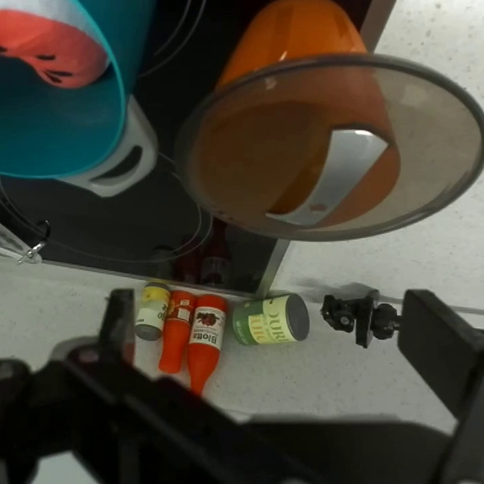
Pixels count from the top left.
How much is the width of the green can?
4cm
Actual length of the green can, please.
7cm
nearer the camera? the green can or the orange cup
The orange cup
